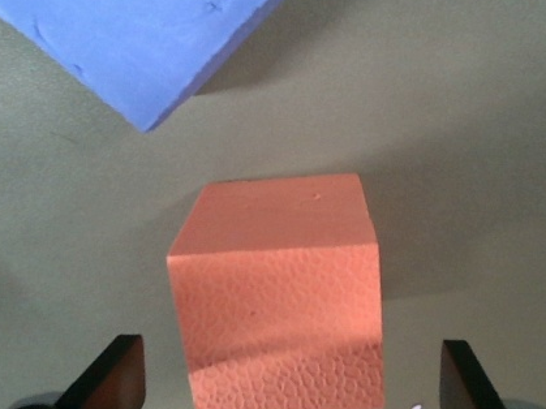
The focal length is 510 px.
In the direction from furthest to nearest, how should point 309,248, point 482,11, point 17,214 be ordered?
1. point 17,214
2. point 482,11
3. point 309,248

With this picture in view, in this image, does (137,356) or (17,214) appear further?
(17,214)

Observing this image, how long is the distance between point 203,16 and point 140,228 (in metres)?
0.113

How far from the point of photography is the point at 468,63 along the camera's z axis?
0.176m

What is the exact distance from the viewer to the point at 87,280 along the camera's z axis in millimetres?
222

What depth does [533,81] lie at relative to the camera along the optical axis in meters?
0.176

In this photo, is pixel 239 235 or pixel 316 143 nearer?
pixel 239 235

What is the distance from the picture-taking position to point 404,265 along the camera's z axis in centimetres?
20.9

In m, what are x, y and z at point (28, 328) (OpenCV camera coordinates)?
(-0.106, 0.054, 0.233)

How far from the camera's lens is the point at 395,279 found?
21.2 cm

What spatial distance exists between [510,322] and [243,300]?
0.439 ft

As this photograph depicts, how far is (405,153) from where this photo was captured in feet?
0.626

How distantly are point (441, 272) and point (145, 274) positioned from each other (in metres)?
0.124

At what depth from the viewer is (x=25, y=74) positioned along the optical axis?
0.191 m

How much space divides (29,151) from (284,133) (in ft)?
0.323

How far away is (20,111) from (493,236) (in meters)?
0.191

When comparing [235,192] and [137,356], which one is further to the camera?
[235,192]

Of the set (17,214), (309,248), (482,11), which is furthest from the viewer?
(17,214)

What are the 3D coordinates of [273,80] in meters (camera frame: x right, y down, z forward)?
(0.000, -0.046, 0.184)

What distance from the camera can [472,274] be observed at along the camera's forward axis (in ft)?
0.683

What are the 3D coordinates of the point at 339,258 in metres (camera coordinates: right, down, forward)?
(0.019, 0.015, 0.141)

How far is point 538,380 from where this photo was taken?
0.226 meters
